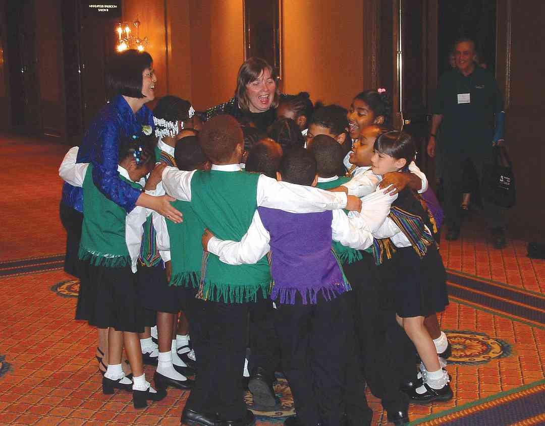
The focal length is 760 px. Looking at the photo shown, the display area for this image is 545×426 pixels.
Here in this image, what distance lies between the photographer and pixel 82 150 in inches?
142

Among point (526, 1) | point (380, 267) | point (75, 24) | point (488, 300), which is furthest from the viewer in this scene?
point (75, 24)

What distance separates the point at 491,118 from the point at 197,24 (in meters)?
6.67

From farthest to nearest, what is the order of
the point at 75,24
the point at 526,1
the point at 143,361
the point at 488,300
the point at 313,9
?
the point at 75,24 → the point at 313,9 → the point at 526,1 → the point at 488,300 → the point at 143,361

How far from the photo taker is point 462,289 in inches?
209

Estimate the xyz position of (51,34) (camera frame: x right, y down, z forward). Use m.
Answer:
(-4.74, -3.84, 16.25)

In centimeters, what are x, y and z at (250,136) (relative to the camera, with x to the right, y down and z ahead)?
(-10, -35, 350)

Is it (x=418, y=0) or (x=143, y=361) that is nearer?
(x=143, y=361)

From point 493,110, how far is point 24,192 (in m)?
6.17

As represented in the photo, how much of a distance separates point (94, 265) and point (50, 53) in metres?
14.1

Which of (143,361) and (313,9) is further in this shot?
(313,9)

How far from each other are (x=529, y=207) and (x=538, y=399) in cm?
362

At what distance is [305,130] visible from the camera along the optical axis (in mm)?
4000

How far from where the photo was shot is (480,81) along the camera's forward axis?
266 inches

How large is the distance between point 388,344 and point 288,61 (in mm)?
6410

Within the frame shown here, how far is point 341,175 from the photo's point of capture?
3219 mm

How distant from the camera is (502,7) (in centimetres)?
693

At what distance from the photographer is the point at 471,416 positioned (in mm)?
3357

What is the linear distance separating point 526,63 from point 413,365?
407 centimetres

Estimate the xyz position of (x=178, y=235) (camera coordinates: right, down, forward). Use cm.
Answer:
(-40, 9, 323)

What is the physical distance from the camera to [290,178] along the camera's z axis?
2902 mm

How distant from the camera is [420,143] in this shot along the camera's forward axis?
801 centimetres
